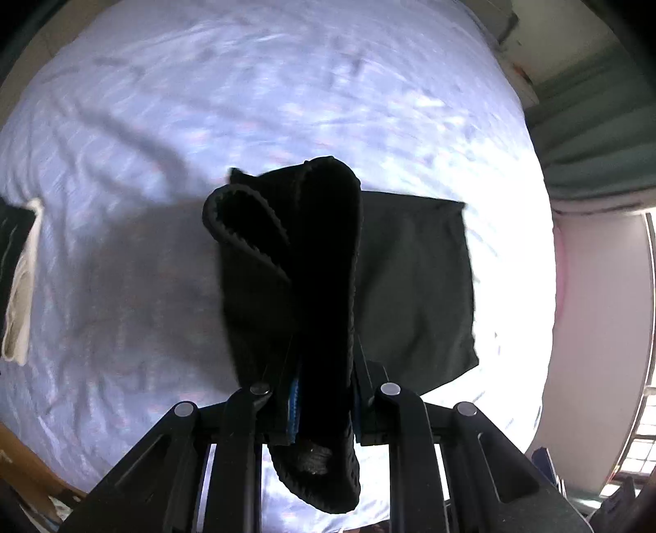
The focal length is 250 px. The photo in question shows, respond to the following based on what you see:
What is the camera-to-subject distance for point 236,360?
24.2 centimetres

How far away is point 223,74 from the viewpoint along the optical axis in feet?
0.827

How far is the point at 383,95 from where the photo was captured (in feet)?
1.075

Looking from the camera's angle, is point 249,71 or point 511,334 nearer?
point 249,71

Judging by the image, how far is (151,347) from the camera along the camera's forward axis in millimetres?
223

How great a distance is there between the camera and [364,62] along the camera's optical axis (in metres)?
0.322

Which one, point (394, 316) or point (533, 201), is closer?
point (394, 316)

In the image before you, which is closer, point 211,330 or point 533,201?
point 211,330

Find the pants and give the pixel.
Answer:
(294, 254)

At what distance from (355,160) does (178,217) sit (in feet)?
0.737

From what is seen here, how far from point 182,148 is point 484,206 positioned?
1.553 ft

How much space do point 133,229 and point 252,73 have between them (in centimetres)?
27.0

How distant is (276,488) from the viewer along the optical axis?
0.249 meters

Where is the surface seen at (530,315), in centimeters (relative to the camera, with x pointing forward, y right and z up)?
(40.4, 44.5, -8.0)

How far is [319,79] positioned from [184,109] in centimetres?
20.2

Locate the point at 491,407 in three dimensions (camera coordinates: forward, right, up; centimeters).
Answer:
(35.5, 31.8, -24.5)

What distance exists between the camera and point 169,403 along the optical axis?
224 mm

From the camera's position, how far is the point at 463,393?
0.335m
